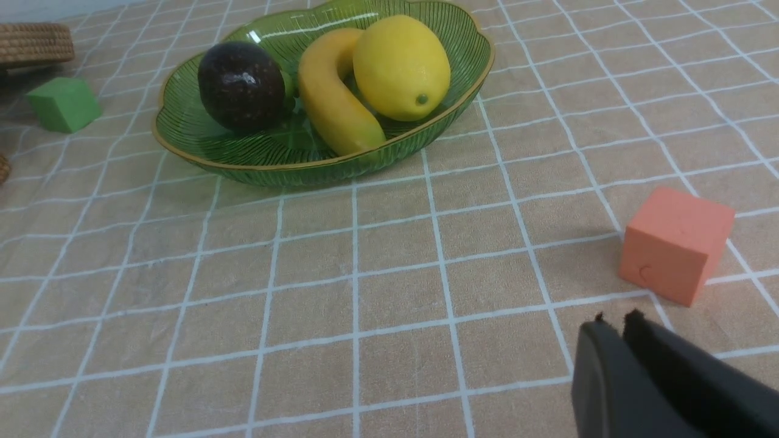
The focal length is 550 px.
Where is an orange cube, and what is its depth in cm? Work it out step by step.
Position in the image: (675, 243)
Edges: (654, 291), (692, 195)
Size in pixels = √((692 - 654)² + (291 - 195)²) = 103 px
True size ≈ 4.8 cm
Depth = focal length · true size / size in pixels = 550 · 4.8 / 103 = 25.6 cm
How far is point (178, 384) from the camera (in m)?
0.273
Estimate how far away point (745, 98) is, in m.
0.363
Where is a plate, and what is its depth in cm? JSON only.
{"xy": [182, 146], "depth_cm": 38.6}
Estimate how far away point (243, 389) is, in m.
0.264
